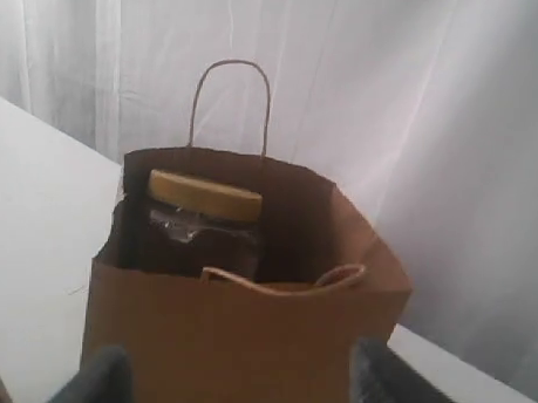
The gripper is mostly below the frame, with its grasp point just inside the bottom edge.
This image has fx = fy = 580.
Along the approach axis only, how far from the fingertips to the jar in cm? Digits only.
31.1

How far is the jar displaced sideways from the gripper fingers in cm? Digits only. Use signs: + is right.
-2.1

